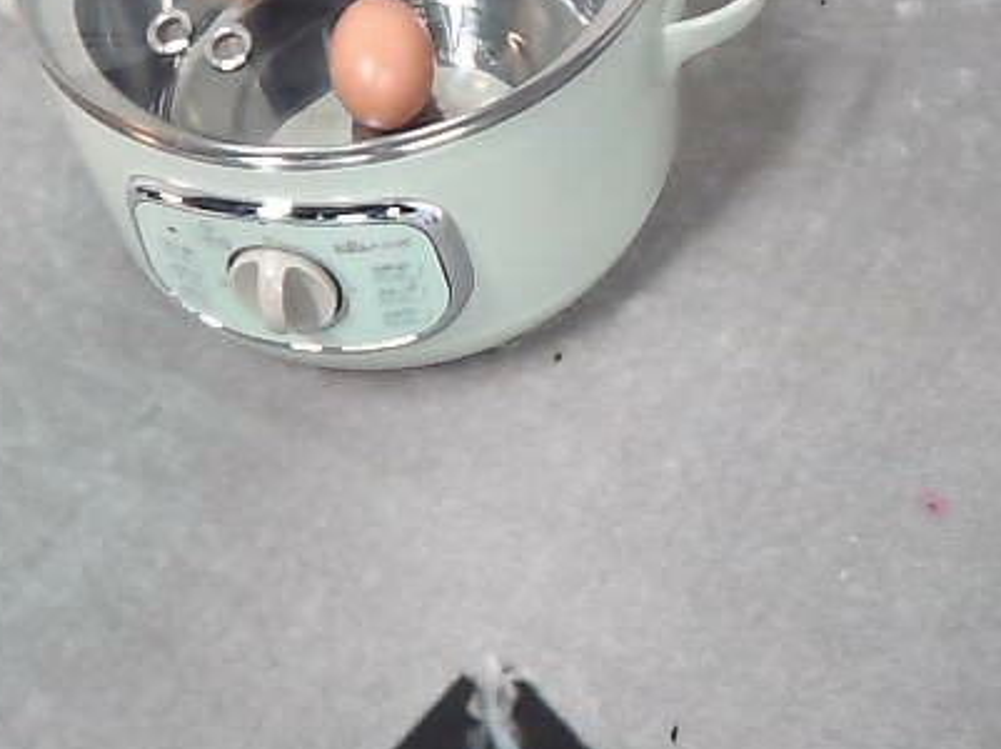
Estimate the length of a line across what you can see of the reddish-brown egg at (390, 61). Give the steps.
Physical size ≈ 4.3 cm
Edge pixels: (330, 75), (435, 51)
Size in pixels = √((435 − 330)² + (75 − 51)²) = 108 px
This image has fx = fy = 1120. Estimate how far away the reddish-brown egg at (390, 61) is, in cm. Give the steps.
Depth = focal length × physical size ÷ size in pixels = 1120 × 4.3 ÷ 108 = 44.6 cm
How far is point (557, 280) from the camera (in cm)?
43.4
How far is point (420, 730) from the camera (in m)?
0.111
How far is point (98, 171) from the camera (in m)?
0.403
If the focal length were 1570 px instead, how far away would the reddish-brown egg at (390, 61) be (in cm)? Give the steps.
Depth = focal length × physical size ÷ size in pixels = 1570 × 4.3 ÷ 108 = 62.5 cm
